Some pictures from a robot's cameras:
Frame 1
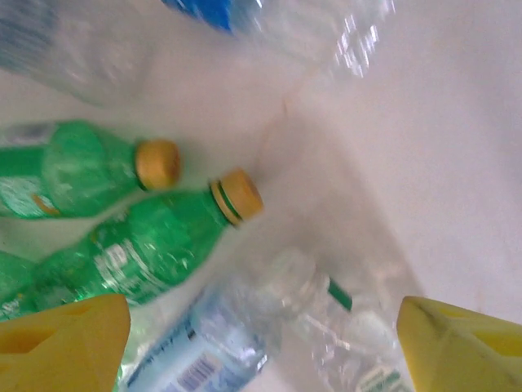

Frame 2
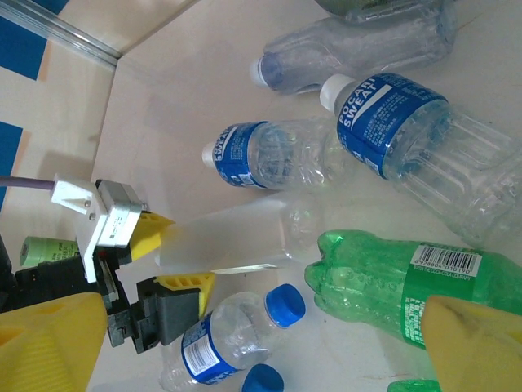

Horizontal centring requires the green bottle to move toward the left.
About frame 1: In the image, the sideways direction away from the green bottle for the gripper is right.
